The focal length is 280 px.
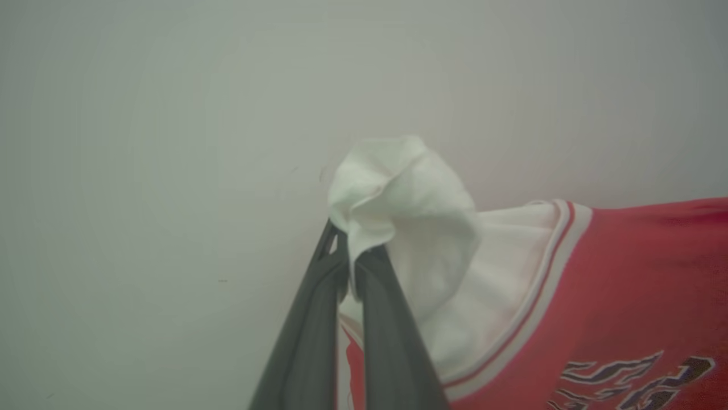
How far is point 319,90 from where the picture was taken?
0.236 meters

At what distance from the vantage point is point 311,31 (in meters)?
0.224

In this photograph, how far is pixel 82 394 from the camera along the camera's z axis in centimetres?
29.8

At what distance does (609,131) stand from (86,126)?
0.486 metres

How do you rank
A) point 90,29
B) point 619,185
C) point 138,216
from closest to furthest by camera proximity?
point 90,29 → point 138,216 → point 619,185

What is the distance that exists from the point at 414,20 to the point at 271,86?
13.3 cm

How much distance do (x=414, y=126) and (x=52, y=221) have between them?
35.1cm

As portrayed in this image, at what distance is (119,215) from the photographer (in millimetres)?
251

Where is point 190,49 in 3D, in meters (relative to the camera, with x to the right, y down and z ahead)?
(-0.137, -0.116, 0.218)

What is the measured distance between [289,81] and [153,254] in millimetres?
212

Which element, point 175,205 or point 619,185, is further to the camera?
point 619,185

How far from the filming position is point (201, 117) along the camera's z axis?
0.765 feet

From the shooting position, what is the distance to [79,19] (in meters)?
0.202

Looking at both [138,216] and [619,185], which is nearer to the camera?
[138,216]

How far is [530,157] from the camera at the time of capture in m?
0.272

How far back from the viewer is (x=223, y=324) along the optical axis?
0.294 m

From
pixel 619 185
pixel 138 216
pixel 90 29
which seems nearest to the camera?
pixel 90 29

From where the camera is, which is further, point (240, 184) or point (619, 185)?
point (619, 185)

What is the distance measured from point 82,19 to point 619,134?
0.491 meters

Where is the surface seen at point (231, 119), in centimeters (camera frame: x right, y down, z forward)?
(-11.1, -6.3, 23.6)

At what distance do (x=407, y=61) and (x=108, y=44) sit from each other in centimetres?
24.1

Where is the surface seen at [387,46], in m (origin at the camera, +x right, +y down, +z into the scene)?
(0.021, -0.124, 0.233)

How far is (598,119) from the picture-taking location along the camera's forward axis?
26.7cm
